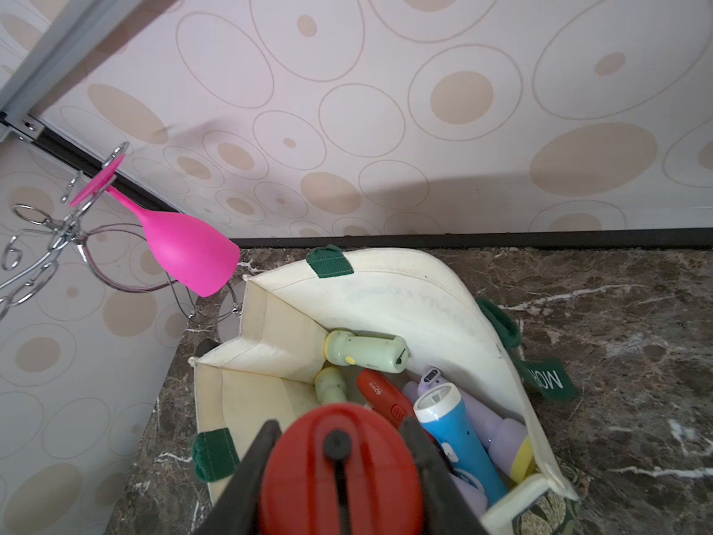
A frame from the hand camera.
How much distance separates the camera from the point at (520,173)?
The distance from the camera to the point at (520,173) is 36.6cm.
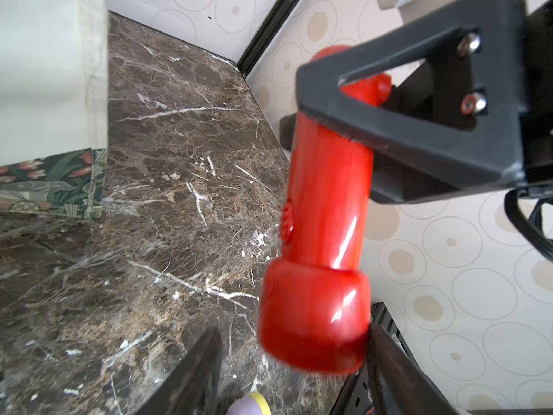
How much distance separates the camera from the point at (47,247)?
The distance from the camera to the point at (47,247) is 22.7cm.
